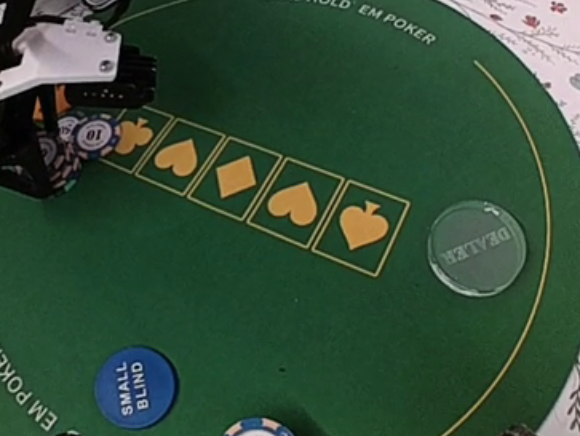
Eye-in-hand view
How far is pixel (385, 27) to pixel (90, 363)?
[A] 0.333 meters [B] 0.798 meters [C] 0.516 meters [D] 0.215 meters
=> [A] 0.333 meters
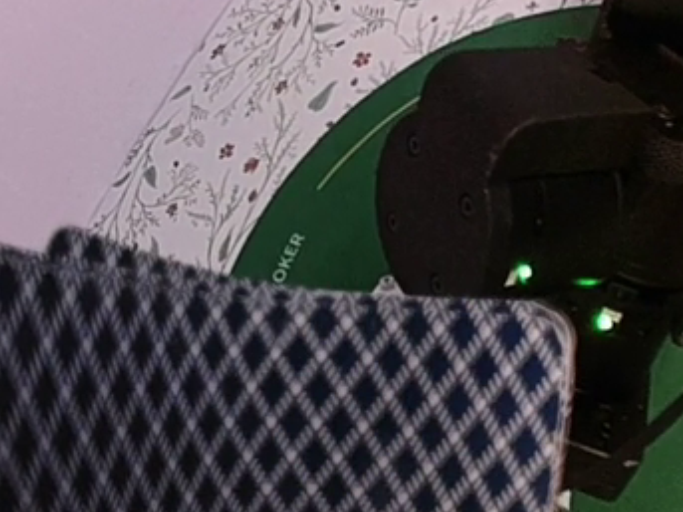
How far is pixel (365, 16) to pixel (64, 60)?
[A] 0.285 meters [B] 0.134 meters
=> [A] 0.285 meters
